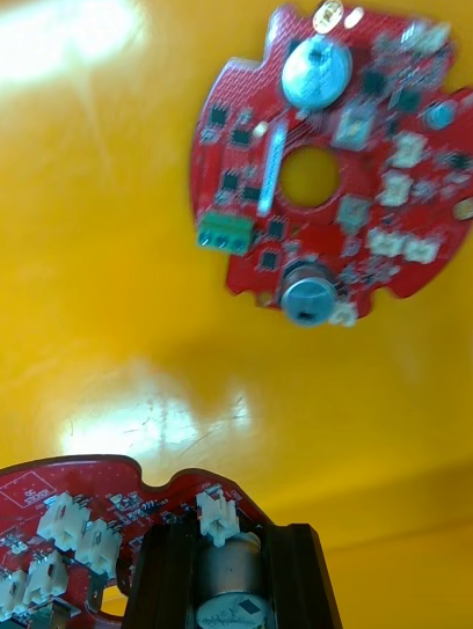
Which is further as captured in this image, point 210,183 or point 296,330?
point 296,330

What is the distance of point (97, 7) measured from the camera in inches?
4.91

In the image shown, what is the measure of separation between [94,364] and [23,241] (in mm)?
51

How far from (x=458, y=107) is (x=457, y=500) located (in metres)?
0.183

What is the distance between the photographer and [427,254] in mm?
143

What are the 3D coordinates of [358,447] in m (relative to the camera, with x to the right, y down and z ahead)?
(0.054, 0.059, 0.202)

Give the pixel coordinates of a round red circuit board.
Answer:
[71,532]

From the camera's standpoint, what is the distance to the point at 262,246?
0.151 meters

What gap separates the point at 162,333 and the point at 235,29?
100 mm

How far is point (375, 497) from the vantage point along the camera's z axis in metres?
0.216

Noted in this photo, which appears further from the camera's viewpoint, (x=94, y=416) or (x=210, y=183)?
(x=94, y=416)

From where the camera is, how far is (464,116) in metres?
0.131

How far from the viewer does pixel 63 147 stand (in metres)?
0.140

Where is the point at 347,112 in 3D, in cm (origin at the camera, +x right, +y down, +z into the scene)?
(3.2, -5.8, 13.3)

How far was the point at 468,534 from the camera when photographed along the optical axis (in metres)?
0.225

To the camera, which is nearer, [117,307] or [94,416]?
[117,307]

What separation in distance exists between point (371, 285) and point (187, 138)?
0.076m

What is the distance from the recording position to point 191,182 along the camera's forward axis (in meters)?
0.145
